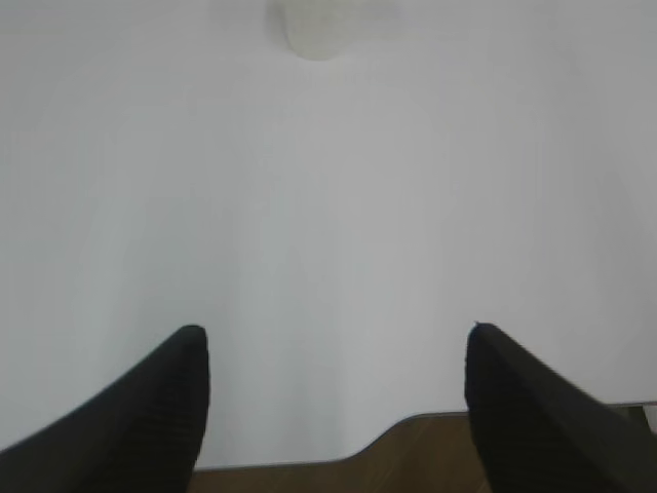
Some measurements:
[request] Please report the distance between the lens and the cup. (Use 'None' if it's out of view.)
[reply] 42.0cm
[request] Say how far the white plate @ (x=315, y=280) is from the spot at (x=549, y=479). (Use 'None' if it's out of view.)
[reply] None
